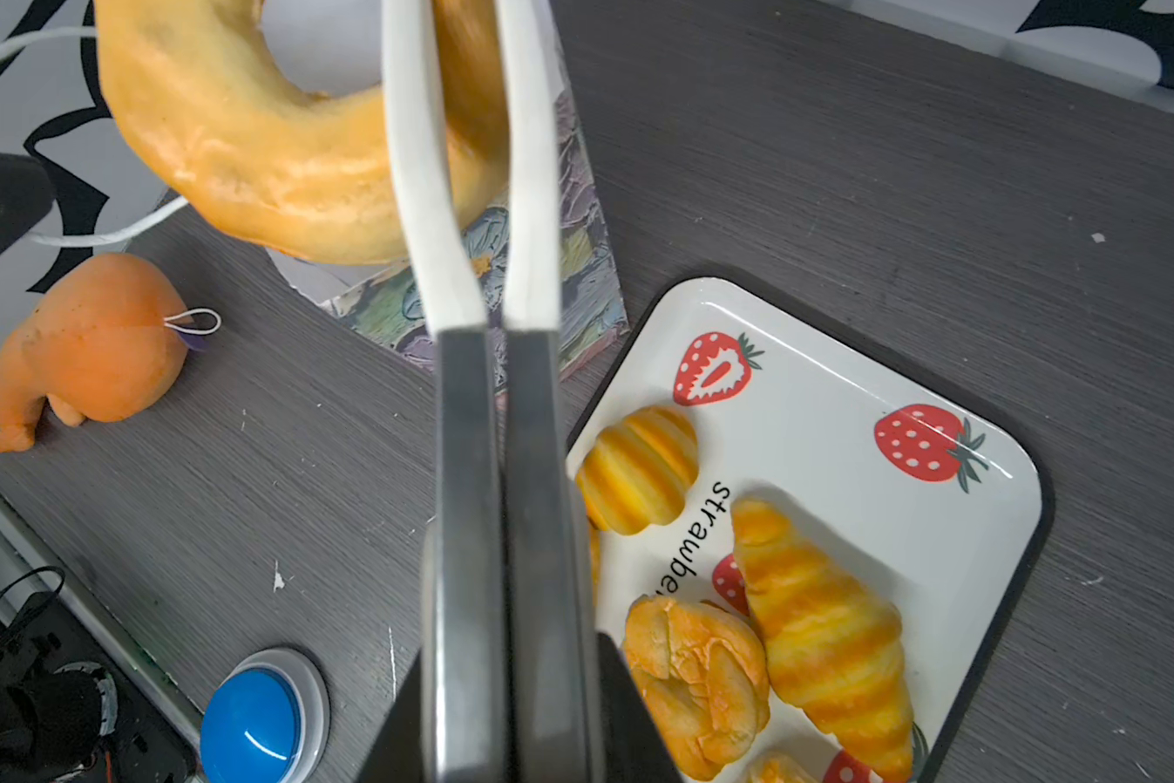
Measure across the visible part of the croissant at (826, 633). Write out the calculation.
Actual size ≈ 7.5 cm
Endpoints: (777, 693), (865, 588)
Apparent size = √((865 − 777)² + (693 − 588)²) = 137 px
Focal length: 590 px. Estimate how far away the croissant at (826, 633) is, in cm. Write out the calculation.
Distance = focal length × actual size ÷ apparent size = 590 × 7.5 ÷ 137 = 32.3 cm
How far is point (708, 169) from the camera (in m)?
0.472
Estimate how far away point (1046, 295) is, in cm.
39.5
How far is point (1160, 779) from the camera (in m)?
0.317
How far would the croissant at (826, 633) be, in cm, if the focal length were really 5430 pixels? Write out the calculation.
Distance = focal length × actual size ÷ apparent size = 5430 × 7.5 ÷ 137 = 297.3 cm
